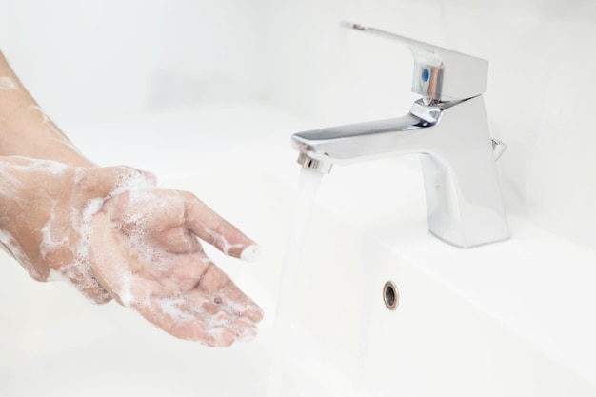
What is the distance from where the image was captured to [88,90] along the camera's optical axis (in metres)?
1.02

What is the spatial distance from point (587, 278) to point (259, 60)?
30.1 inches

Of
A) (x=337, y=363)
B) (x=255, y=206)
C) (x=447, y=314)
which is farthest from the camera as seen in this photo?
(x=255, y=206)

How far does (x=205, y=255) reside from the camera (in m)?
0.65

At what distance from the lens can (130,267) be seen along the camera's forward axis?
2.02 ft

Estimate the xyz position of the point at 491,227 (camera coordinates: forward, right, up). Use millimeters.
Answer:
(641, 205, -30)

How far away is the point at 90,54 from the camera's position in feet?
3.30

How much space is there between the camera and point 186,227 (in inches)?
25.1

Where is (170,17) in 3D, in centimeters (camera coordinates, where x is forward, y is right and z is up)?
(106, -22, 32)

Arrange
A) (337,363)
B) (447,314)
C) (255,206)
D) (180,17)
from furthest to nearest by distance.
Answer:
(180,17) > (255,206) > (337,363) > (447,314)

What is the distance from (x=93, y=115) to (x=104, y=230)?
18.2 inches

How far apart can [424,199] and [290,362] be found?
26 centimetres

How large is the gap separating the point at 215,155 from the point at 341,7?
300 millimetres

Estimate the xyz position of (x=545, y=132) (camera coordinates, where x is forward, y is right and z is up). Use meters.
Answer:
(0.65, 0.27, 0.07)

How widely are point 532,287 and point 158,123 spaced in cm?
71

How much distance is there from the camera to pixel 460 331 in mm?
550

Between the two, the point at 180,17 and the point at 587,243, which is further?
the point at 180,17

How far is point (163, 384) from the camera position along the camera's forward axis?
0.73 meters

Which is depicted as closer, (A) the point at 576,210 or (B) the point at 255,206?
(A) the point at 576,210

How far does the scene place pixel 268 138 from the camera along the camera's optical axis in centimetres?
100

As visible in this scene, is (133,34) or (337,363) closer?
(337,363)

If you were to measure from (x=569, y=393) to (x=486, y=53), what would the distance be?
0.39 meters

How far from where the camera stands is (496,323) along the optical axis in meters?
0.51
